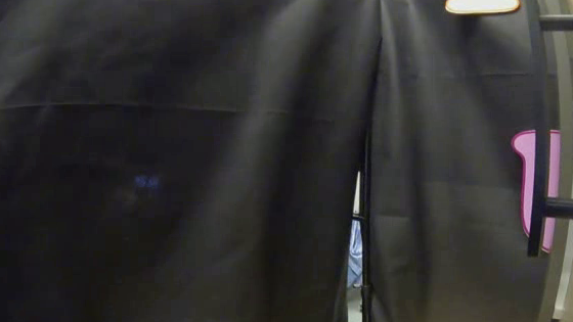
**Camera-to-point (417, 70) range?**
28.4 in

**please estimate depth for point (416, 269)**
26.8 in

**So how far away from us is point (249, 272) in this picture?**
20.9 in

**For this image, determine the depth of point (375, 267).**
27.9 in

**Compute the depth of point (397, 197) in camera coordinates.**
27.5 in

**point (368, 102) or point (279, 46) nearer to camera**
point (279, 46)

